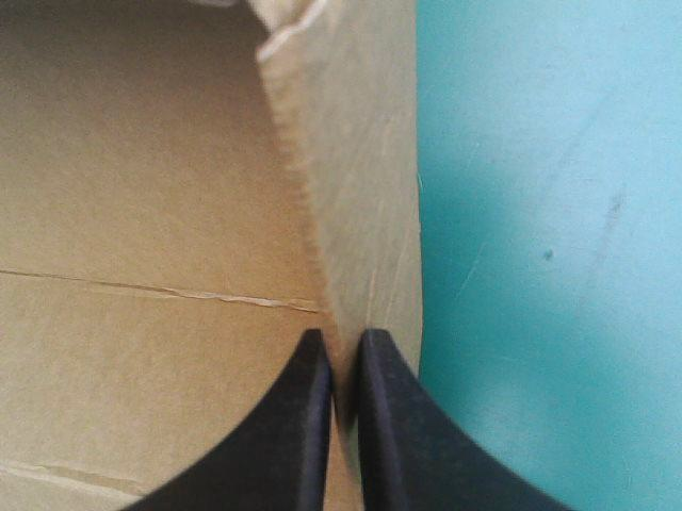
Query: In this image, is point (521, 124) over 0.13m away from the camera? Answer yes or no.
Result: Yes.
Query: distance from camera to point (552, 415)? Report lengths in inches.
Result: Approximately 9.7in.
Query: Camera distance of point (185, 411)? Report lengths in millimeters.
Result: Approximately 204mm.
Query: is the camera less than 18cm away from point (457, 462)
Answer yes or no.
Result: Yes.
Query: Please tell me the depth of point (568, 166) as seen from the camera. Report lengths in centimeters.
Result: Approximately 25.7cm.
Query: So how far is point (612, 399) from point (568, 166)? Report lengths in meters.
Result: Approximately 0.109m.
